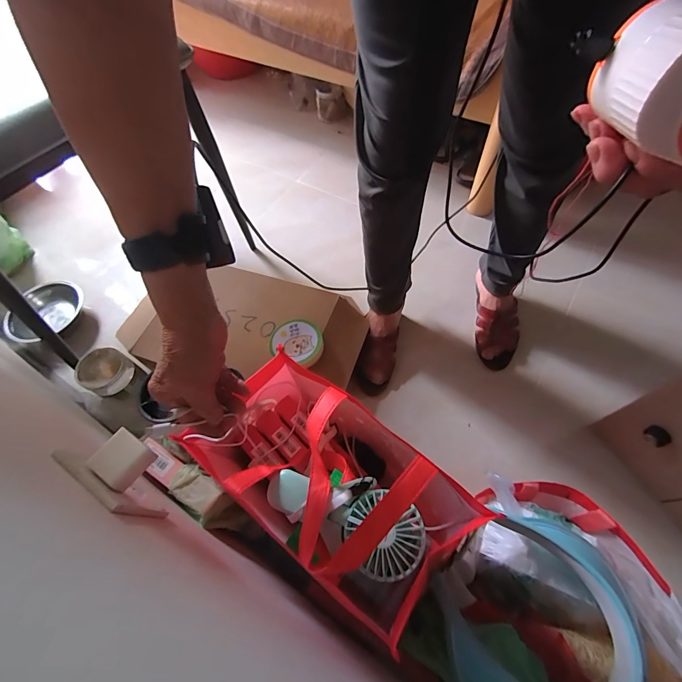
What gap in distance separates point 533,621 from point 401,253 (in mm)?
547

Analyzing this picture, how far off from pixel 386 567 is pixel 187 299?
1.026ft

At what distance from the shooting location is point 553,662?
0.415 m

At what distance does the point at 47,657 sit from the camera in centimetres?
70.8

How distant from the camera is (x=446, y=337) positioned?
2.544 feet

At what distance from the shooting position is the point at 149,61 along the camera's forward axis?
0.203 m

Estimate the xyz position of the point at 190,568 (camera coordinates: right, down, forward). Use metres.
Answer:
(-0.372, 0.564, 0.872)

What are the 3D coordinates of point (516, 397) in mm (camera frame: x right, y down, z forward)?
(348, 112, 699)

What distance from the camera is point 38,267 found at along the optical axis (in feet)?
3.129

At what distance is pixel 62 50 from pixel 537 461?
30.12 inches

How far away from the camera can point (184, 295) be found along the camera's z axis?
0.914ft

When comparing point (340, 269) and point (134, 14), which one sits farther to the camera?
point (340, 269)

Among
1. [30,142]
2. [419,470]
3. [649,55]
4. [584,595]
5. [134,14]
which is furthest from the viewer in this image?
[30,142]

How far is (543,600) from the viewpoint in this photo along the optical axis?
44.8 centimetres

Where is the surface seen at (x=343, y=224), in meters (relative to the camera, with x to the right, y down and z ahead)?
(0.006, -0.323, 0.975)

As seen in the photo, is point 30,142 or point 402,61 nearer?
point 402,61

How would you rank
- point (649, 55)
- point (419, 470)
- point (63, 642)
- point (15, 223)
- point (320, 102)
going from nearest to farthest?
point (649, 55) < point (419, 470) < point (63, 642) < point (15, 223) < point (320, 102)

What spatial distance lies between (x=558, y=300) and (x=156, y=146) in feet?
2.753

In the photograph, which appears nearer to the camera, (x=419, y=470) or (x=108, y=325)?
(x=419, y=470)

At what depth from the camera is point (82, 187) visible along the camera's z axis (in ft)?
3.397

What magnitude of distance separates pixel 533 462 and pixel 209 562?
802mm

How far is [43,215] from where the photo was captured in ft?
3.248

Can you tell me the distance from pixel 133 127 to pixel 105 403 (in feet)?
1.909
